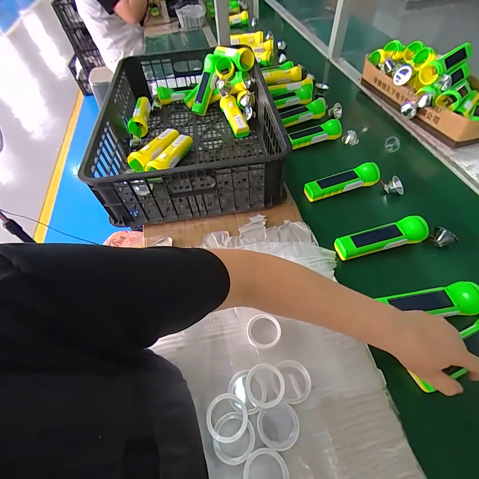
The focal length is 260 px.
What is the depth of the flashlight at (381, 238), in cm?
49.9
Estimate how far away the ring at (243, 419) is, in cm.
34.3
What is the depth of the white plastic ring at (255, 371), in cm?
36.3
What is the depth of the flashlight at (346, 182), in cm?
60.0
